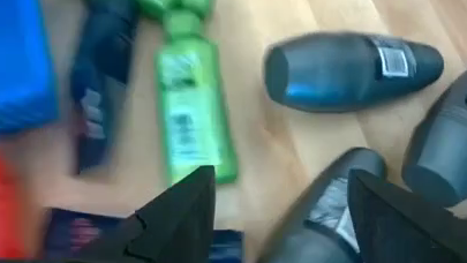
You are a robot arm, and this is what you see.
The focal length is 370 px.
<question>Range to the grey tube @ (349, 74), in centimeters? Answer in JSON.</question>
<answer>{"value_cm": 19.5}</answer>
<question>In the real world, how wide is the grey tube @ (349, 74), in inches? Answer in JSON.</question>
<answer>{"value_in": 1.7}</answer>
